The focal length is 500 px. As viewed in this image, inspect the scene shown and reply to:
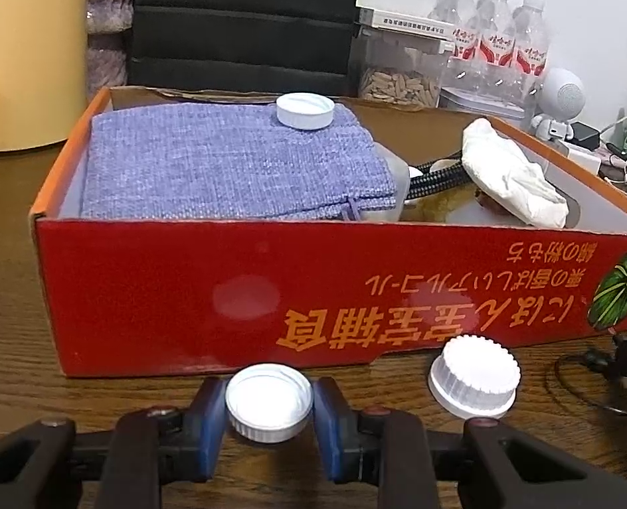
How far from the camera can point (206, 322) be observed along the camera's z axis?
17.6 cm

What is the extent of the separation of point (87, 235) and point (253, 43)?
1.479 ft

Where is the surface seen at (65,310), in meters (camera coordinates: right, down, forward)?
(-0.087, 0.019, 0.158)

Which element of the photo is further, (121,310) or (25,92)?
(25,92)

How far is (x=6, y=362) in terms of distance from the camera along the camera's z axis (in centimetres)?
17.7

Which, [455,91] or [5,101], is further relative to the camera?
[455,91]

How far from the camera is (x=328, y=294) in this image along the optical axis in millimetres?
183

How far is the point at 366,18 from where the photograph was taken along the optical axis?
501mm

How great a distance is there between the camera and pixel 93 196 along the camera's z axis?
0.20 metres

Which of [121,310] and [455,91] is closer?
[121,310]

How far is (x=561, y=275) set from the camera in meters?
0.22

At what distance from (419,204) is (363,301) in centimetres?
13.3

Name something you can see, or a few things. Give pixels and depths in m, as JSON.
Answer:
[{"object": "ribbed white cap", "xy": [475, 376], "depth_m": 0.193}, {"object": "red cardboard box", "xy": [335, 304], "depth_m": 0.187}, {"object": "small white bottle cap", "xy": [268, 398], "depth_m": 0.137}, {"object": "crumpled white cloth", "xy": [514, 178], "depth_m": 0.243}, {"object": "purple cloth", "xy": [228, 164], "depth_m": 0.221}]

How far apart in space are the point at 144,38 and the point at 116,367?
0.46 m

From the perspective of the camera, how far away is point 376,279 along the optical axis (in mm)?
185

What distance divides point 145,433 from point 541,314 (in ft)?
0.67

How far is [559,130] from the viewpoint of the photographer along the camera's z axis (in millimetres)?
693

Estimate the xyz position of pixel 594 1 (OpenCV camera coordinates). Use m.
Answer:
(0.475, -0.419, 0.643)
